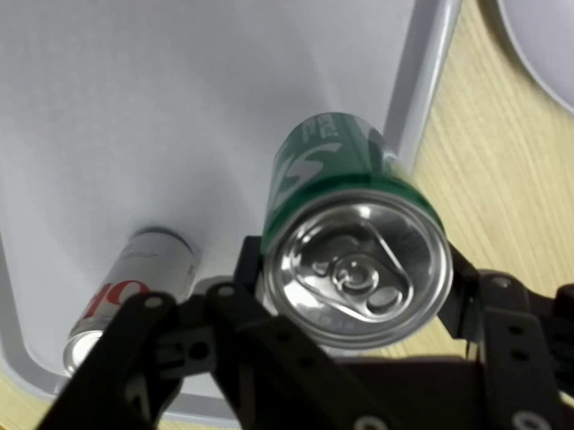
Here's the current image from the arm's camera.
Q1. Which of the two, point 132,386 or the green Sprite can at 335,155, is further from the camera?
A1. Of point 132,386 and the green Sprite can at 335,155, the more remote from the camera is the green Sprite can at 335,155.

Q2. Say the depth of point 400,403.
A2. From the look of it, point 400,403 is 84mm from the camera.

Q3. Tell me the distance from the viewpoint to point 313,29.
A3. Point 313,29 is at a depth of 255mm.

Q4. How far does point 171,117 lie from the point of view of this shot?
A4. The camera sees point 171,117 at a depth of 282mm.

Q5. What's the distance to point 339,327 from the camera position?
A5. The camera is separated from point 339,327 by 145mm.

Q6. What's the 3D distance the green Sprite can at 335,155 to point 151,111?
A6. The estimated distance from point 151,111 to the green Sprite can at 335,155 is 171mm.

